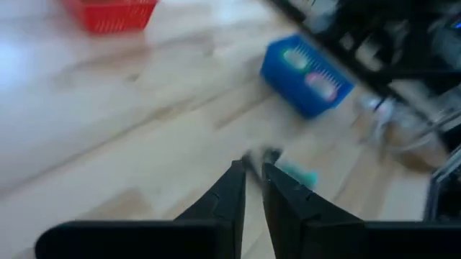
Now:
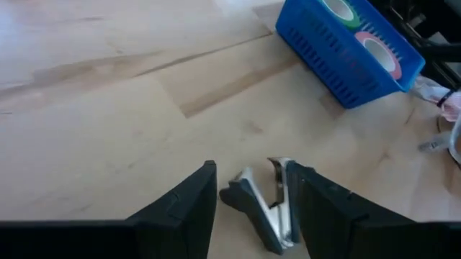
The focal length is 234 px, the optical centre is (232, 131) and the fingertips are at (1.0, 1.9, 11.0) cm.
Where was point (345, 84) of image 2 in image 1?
[303, 105]
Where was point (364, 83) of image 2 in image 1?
[313, 104]
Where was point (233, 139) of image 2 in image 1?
[241, 141]
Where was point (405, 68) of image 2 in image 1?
[340, 92]
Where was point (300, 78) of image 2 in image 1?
[278, 103]
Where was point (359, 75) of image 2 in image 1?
[309, 99]
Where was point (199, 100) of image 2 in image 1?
[220, 121]
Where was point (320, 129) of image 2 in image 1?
[293, 133]
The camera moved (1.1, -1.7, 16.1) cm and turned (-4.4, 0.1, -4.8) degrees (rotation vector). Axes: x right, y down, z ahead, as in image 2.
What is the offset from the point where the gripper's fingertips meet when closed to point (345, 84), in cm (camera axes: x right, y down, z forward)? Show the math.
In image 1: (303, 105)
Lens distortion: small
With the camera's turn undone = (303, 105) rotated by (4.4, -0.1, 4.8) degrees = (306, 93)
Parallax in x = 306 - 345 = -39 px
Pixels from centre = 306 - 232 = 74 px
Depth = (focal length * move right - pixels from centre * move ahead) / parallax = (234 * 1.1 - 74 * 16.1) / (-39) = (257.4 - 1191.4) / (-39) = -934 / (-39) = 23.9 cm
Right of the camera = (x - centre x) * depth / focal length = (345 - 232) * 23.9 / 234 = 11.5 cm
Down from the camera = (y - centre y) * depth / focal length = (84 - 131) * 23.9 / 234 = -4.8 cm
Offset = (right, down, depth) - fingertips = (11.5, -4.8, 23.9) - (1.0, 1.9, 11.0) = (10.5, -6.7, 12.9) cm
Between the fingers? no
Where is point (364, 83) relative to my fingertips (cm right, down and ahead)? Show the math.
In image 1: (313, 104)
Lens distortion: small
With the camera's turn undone = (313, 104) rotated by (4.4, -0.1, 4.8) degrees = (316, 93)
Parallax in x = 316 - 364 = -48 px
Pixels from centre = 316 - 232 = 84 px
Depth = (focal length * move right - pixels from centre * move ahead) / parallax = (234 * 1.1 - 84 * 16.1) / (-48) = (257.4 - 1352.4) / (-48) = -1095 / (-48) = 22.8 cm
Right of the camera: about 13.1 cm
Down from the camera: about -4.7 cm
Offset = (right, down, depth) - fingertips = (13.1, -4.7, 22.8) - (1.0, 1.9, 11.0) = (12.1, -6.6, 11.8) cm
Between the fingers? no
